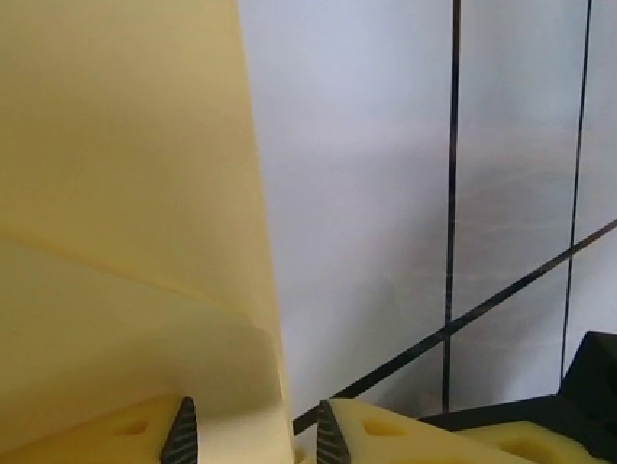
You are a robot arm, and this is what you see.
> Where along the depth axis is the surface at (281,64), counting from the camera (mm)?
approx. 103 mm
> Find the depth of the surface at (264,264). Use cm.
approx. 10.3 cm
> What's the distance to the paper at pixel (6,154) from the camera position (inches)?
approx. 2.6 in
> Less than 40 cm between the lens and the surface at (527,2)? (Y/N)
Y
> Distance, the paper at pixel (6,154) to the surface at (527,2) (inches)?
approx. 6.4 in
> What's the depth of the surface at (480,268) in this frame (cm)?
approx. 17.9 cm
